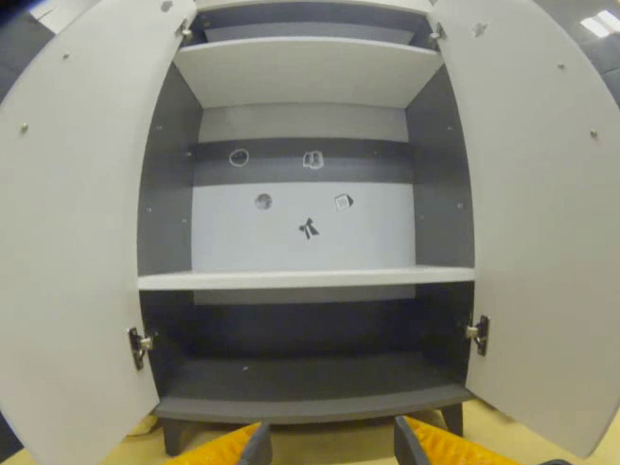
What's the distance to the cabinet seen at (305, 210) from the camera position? 67.1 centimetres.
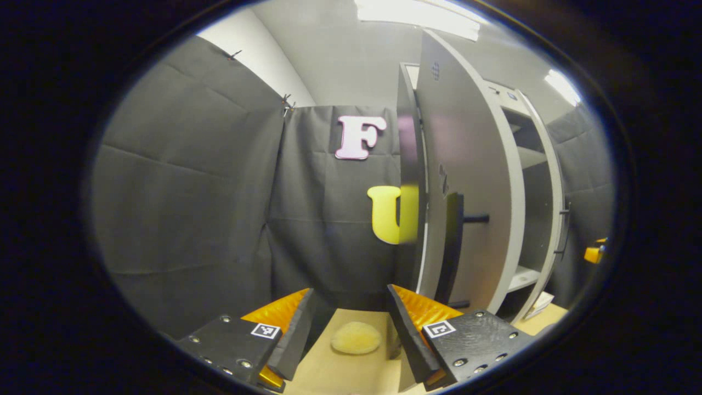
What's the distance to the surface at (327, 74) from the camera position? 94.7 centimetres.
